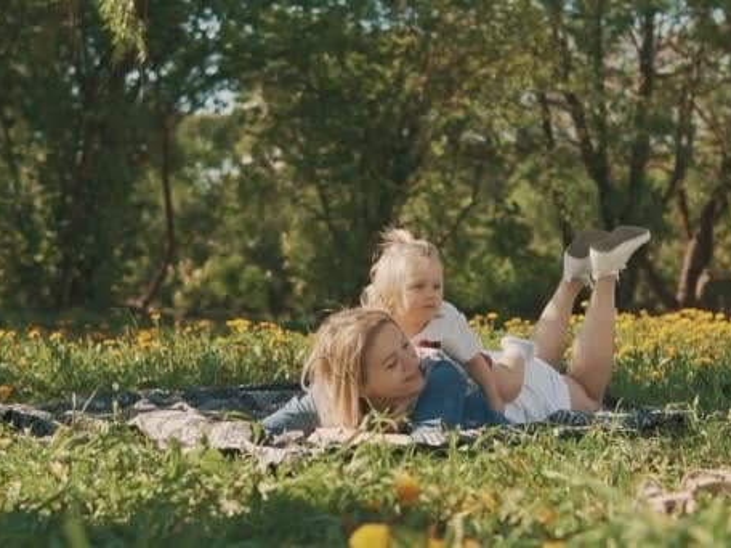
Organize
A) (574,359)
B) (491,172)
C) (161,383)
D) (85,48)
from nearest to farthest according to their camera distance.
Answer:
(574,359)
(161,383)
(85,48)
(491,172)

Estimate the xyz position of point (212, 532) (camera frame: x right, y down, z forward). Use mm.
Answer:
(-321, 543, 3205)

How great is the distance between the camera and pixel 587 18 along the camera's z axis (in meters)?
17.3

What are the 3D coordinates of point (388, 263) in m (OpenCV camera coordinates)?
(0.09, -0.04, 5.72)

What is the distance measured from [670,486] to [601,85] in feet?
47.4

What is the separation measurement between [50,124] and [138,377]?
27.0 ft

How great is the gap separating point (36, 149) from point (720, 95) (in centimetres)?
808

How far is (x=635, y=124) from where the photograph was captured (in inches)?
684

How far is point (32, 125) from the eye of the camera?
15.1 metres

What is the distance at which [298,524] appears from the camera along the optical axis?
10.8 ft

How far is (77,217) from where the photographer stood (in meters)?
14.9

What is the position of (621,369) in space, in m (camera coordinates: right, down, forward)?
(1.20, 0.45, 7.13)

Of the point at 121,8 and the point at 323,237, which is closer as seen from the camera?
the point at 121,8

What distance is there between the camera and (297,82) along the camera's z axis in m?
16.6

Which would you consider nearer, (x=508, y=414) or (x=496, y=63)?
(x=508, y=414)

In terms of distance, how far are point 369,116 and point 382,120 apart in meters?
0.16

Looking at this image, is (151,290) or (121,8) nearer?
(121,8)

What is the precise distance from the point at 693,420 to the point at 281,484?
180 centimetres

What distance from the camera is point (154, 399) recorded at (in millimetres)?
6044

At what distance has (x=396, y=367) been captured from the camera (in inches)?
186

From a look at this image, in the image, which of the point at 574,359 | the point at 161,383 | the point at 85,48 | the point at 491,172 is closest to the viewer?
the point at 574,359

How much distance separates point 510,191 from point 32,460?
47.6 ft

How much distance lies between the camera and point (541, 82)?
1753 centimetres
